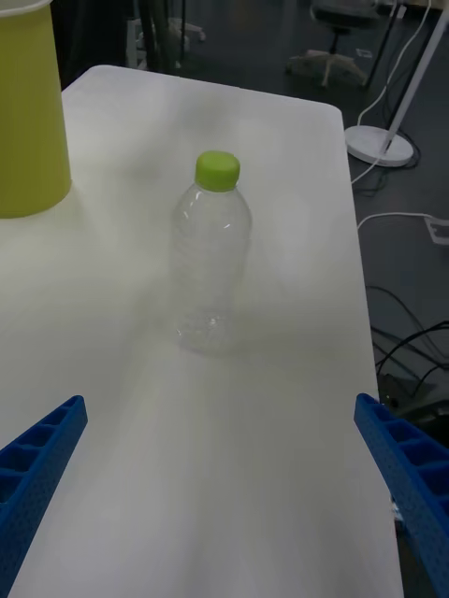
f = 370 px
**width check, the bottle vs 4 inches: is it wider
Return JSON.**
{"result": false}

